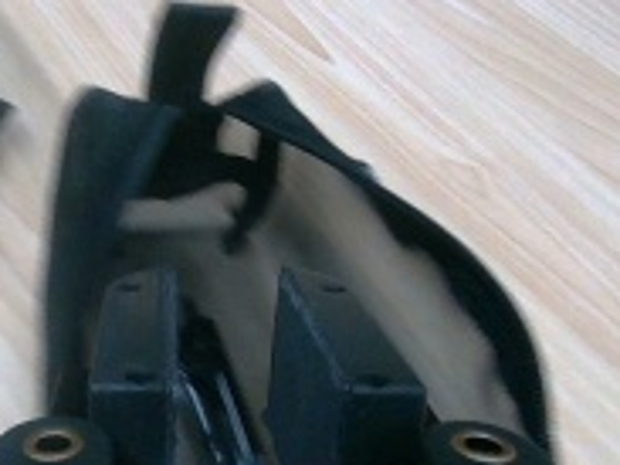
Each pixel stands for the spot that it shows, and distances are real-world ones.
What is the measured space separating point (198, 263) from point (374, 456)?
0.160m

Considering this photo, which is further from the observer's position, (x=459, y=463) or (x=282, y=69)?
(x=282, y=69)

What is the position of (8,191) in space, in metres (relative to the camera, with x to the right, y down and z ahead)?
(-0.100, -0.014, 0.233)

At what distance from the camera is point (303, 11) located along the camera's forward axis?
333 mm

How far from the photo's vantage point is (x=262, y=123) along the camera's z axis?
188 mm

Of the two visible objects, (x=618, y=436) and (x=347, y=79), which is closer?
(x=618, y=436)

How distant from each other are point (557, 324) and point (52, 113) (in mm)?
188

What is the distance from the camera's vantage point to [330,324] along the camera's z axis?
3.50 inches

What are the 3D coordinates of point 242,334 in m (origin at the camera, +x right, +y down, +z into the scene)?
(-0.020, 0.030, 0.219)

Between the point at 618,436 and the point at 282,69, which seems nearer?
the point at 618,436

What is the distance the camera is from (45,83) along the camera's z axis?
27.3cm

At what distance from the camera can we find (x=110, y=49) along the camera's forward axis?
292 mm

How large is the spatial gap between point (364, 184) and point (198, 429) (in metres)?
0.072

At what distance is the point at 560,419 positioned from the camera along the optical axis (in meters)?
0.234

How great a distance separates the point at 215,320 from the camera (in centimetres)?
21.8

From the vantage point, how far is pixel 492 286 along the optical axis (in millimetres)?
145

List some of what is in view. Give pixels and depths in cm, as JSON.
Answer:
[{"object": "open black pencil case", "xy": [452, 290], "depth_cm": 15.6}]

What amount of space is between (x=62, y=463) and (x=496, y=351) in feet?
0.330
